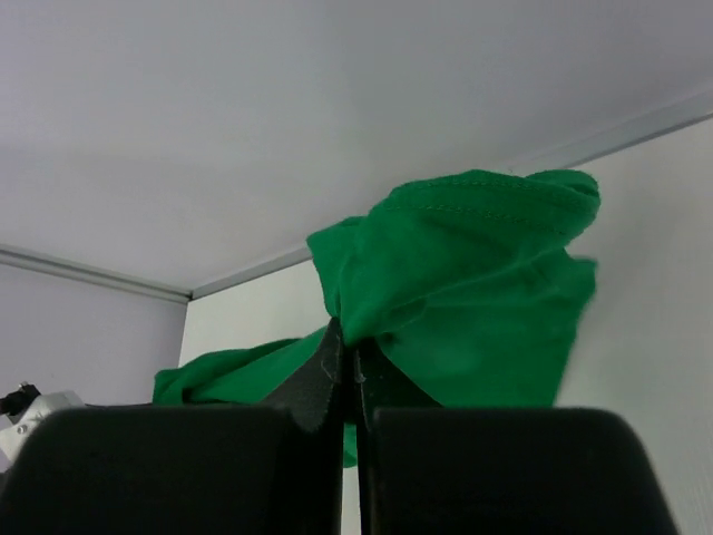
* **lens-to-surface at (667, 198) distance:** 0.371 meters.
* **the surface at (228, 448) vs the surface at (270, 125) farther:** The surface at (270, 125).
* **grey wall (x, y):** (224, 112)
